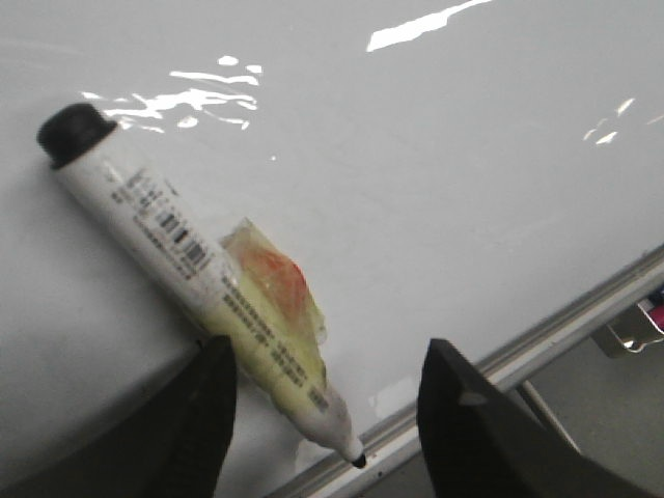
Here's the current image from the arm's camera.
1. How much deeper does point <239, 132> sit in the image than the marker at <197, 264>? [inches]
By about 1.0 in.
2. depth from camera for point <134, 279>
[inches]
Looks like 5.3 in.
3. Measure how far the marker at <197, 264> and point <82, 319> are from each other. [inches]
I get 1.6 in.
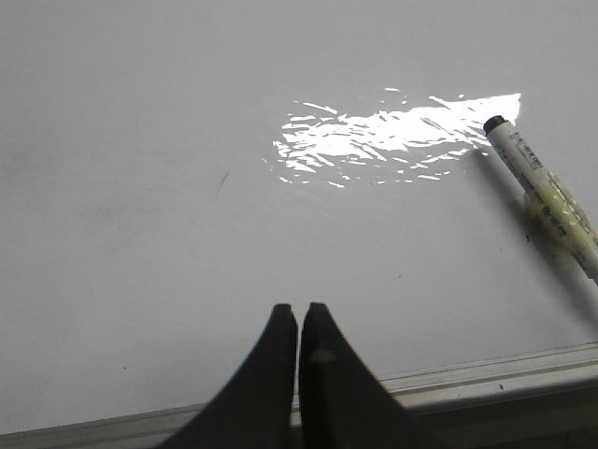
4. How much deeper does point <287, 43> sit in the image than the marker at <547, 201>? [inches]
By about 2.5 in.
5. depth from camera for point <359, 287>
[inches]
Looks like 10.4 in.
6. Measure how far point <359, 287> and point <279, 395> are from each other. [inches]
I get 7.7 in.
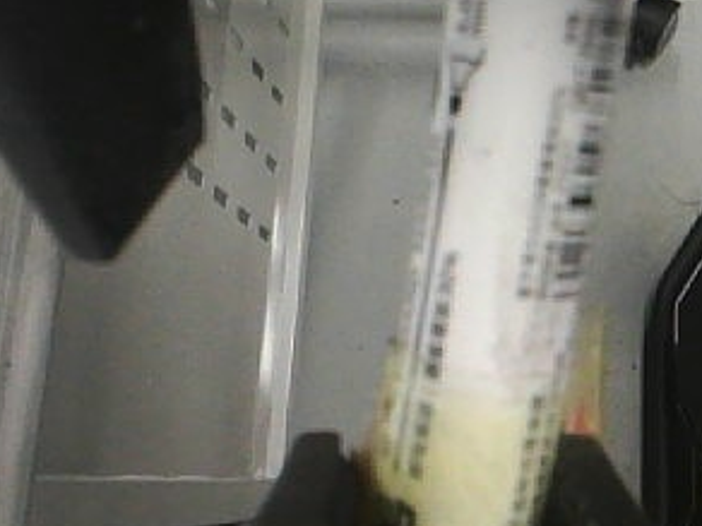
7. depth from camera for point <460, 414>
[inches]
Looks like 4.1 in.
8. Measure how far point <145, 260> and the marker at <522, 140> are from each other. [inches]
I get 14.7 in.
